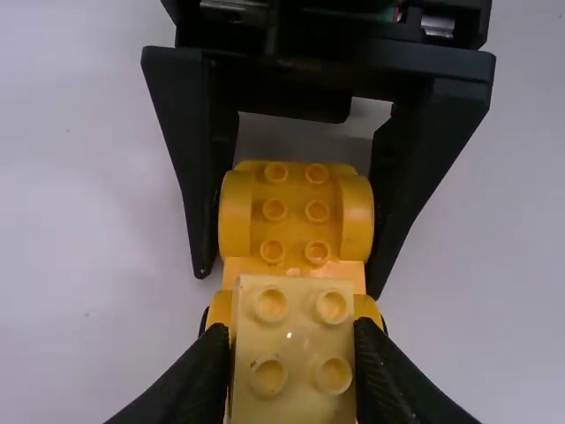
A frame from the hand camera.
What's the distance between the gripper's fingertips and the pale yellow brick at (296, 347)?
=> 0.3 inches
